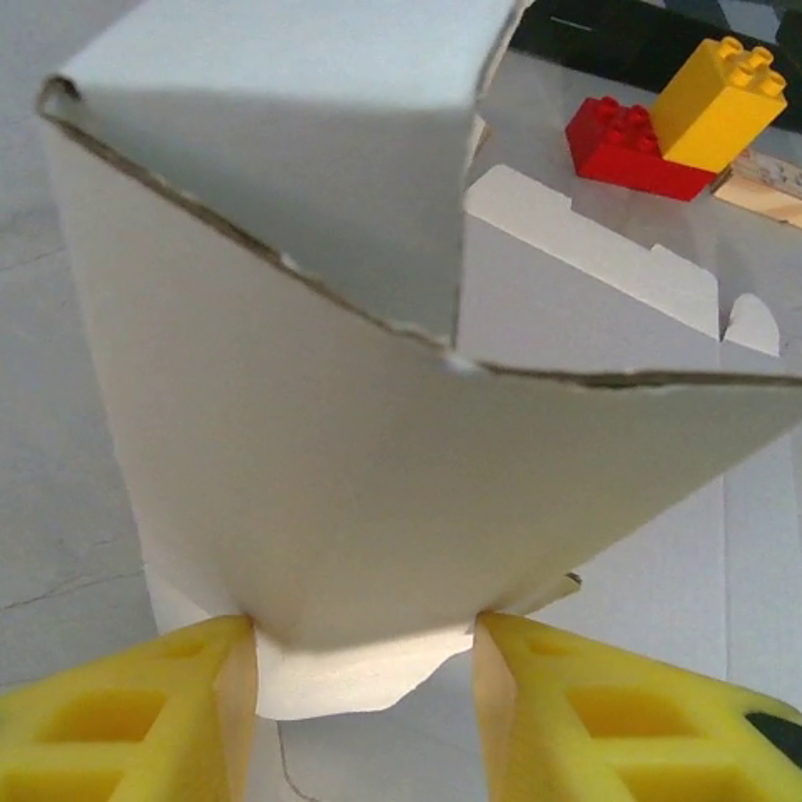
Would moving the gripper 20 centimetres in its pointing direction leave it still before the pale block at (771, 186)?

yes

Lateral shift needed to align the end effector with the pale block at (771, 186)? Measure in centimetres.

20.2 centimetres to the right to line up with the pale block at (771, 186).

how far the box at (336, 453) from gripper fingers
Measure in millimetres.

I estimate 46 millimetres.

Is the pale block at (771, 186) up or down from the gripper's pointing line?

To aim directly at the pale block at (771, 186), the end effector must shift, in its own frame, up.

